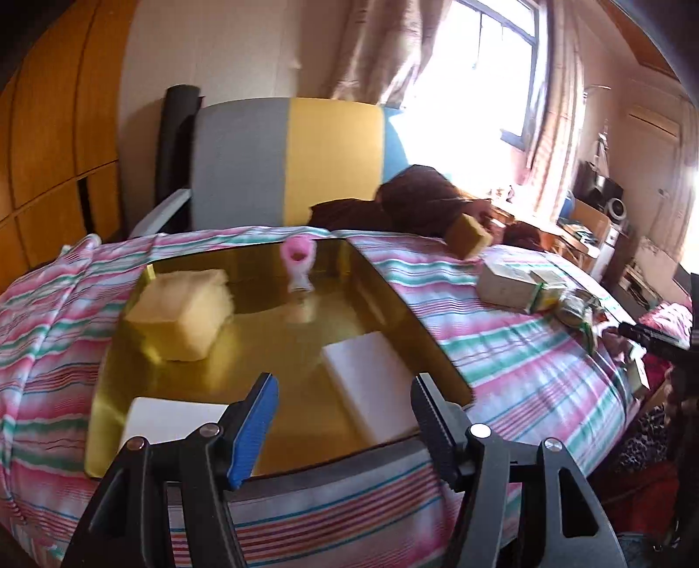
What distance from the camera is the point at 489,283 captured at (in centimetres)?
37.3

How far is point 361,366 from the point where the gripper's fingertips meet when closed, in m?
0.087

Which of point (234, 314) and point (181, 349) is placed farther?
point (234, 314)

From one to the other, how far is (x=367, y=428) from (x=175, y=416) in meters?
0.139

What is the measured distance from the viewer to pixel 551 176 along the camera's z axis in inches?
49.09

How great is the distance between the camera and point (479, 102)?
1.154 meters

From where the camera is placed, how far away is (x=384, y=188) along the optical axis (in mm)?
598

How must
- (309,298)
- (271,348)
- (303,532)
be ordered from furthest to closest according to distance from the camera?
1. (309,298)
2. (271,348)
3. (303,532)

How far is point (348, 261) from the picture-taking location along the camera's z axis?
14.11 inches

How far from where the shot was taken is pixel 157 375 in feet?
0.667

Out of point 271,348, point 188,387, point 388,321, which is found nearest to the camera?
point 188,387

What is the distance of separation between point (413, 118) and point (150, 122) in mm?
1222

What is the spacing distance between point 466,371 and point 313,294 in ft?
0.660

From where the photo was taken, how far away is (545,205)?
4.510 ft

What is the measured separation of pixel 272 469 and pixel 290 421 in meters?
0.045

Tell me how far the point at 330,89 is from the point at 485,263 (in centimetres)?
107.9

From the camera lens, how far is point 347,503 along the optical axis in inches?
5.76

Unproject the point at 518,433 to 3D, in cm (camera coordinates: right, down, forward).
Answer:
(16.4, 12.0, 19.2)

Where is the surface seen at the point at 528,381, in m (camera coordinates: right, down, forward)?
(0.214, 0.088, 0.248)

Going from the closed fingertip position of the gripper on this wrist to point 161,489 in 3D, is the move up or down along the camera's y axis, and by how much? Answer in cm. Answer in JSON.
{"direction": "down", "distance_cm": 2.1}

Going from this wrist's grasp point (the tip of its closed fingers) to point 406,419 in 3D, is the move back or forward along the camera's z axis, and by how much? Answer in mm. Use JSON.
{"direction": "forward", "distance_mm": 50}

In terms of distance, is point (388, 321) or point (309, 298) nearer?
point (388, 321)

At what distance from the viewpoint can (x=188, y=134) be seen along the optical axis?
78.6 cm

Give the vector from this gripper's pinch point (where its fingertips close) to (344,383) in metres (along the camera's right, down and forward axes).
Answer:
(0.001, 0.026, 0.070)

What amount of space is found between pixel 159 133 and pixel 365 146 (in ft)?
2.887

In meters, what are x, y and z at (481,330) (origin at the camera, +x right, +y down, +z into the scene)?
(0.181, 0.033, 0.319)

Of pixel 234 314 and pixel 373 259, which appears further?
pixel 373 259
